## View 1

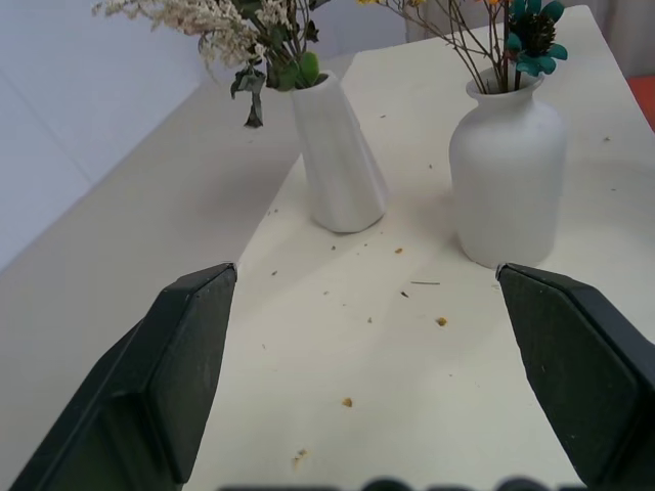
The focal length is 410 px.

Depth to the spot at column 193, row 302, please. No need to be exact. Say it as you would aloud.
eight centimetres
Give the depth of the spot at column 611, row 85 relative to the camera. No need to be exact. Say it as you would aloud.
forty-five centimetres
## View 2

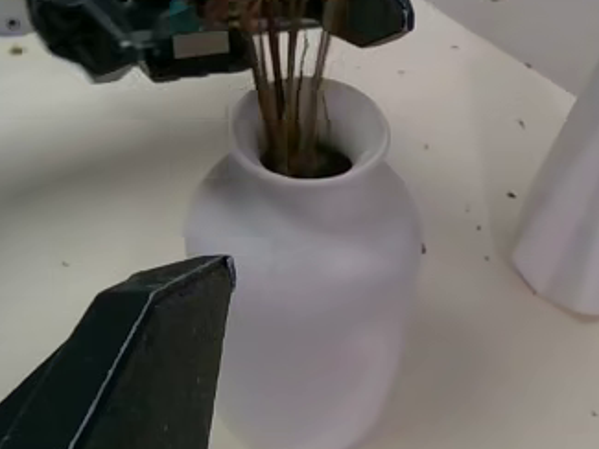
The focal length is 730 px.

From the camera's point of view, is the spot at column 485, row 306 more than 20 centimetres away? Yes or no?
yes
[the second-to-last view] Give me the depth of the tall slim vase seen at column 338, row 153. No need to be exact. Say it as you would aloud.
thirty-six centimetres
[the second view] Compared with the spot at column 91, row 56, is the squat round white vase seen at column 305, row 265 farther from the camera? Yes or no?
no
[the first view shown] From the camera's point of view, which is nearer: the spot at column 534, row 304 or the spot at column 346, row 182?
the spot at column 534, row 304
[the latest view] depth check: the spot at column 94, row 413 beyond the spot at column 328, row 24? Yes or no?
no
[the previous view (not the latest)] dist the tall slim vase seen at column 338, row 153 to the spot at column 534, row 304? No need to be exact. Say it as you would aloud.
twenty-nine centimetres
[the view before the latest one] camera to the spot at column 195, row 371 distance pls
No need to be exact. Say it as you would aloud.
seven centimetres
